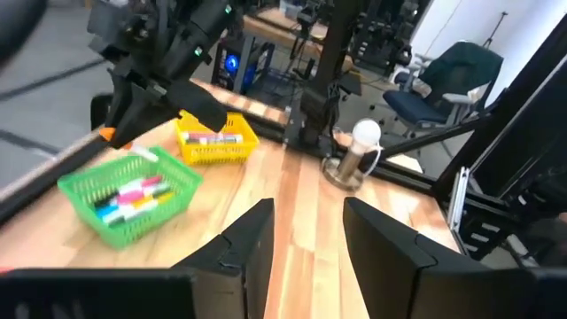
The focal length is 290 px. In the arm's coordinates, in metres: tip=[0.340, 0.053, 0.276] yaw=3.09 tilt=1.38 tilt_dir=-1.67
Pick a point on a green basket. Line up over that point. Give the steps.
Green basket: pixel (87, 185)
Where the gripper would land: below the image
Offset right in the image ≈ -0.236 m
Offset up in the image ≈ 0.231 m
Image right, in the arm's axes = (cos(yaw), sin(yaw)) = (cos(3.09), sin(3.09)) = (-0.999, 0.052)
Image up, in the arm's axes = (-sin(yaw), cos(yaw)) = (-0.052, -0.999)
Move = offset right × image right + offset up × image up = -0.236 × (-0.999, 0.052) + 0.231 × (-0.052, -0.999) = (0.224, -0.243) m
Target = tip + move = (0.340, 0.053) + (0.224, -0.243) = (0.564, -0.190) m
Length of the move = √(0.224² + (-0.243)²) = 0.330 m
Lined up before moving (within 0.02 m)? 0.330 ≥ 0.02, so no
